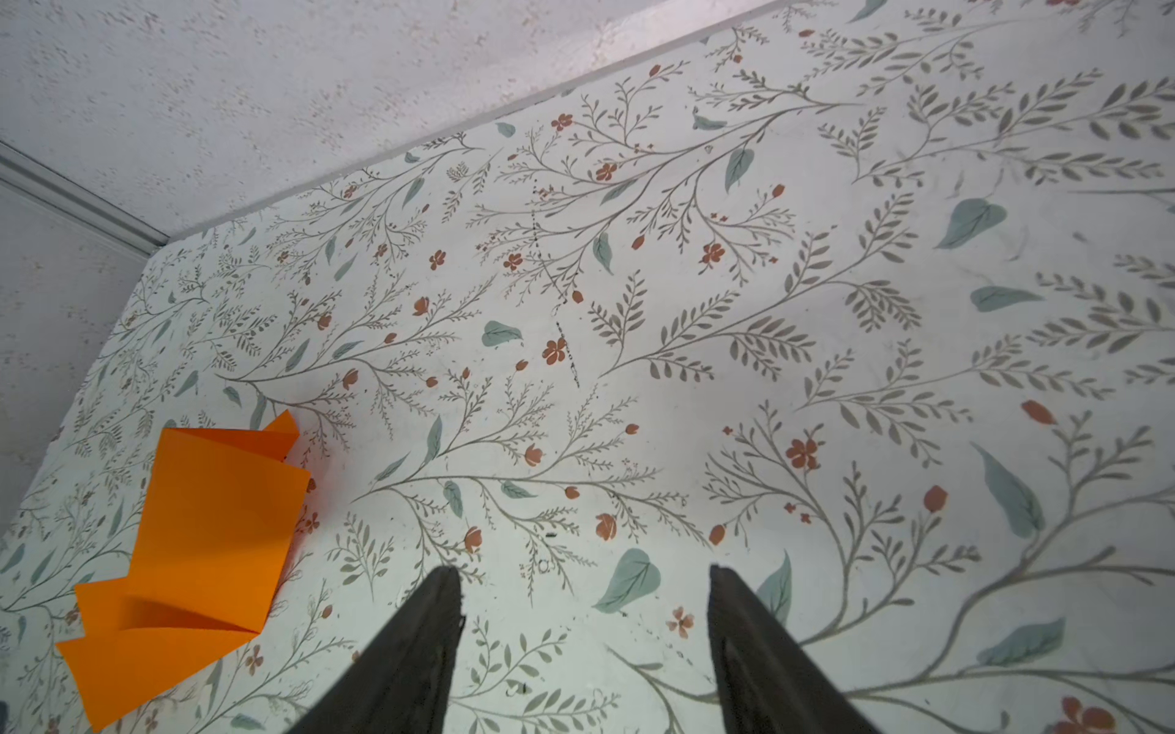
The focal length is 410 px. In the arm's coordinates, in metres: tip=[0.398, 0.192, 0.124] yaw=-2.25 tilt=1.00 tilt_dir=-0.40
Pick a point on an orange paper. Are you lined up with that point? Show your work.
Orange paper: pixel (165, 620)
Going straight down, the gripper lands at: (677, 587)
Error right in the image ≈ -0.295 m
Error up in the image ≈ -0.016 m
Image right, in the arm's axes = (cos(yaw), sin(yaw)) = (cos(-2.25), sin(-2.25)) = (-0.628, -0.778)
Image up, in the arm's axes = (-sin(yaw), cos(yaw)) = (0.778, -0.628)
Move = error right × image right + error up × image up = -0.295 × (-0.628, -0.778) + (-0.016) × (0.778, -0.628) = (0.173, 0.240) m
Target = tip + move = (0.398, 0.192) + (0.173, 0.240) = (0.571, 0.432) m
Distance to move = √(0.173² + 0.240²) = 0.296 m
Lined up (within 0.02 m)? 0.296 ≥ 0.02, so no
